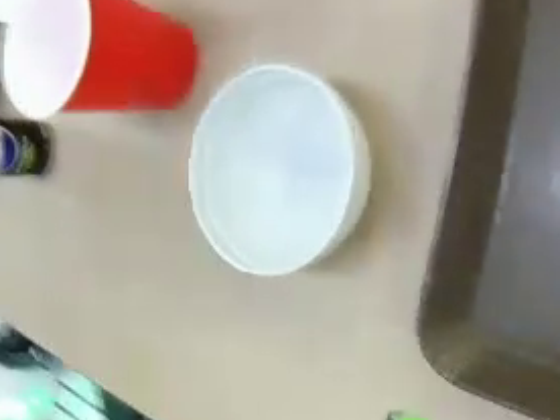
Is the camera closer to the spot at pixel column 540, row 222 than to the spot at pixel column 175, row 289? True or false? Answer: true
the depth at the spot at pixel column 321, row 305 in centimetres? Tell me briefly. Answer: About 43.0 cm from the camera.
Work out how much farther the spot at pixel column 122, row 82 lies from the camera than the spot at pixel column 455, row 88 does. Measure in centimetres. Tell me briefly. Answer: Around 6.9 cm, I think.
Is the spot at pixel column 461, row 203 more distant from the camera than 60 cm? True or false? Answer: false
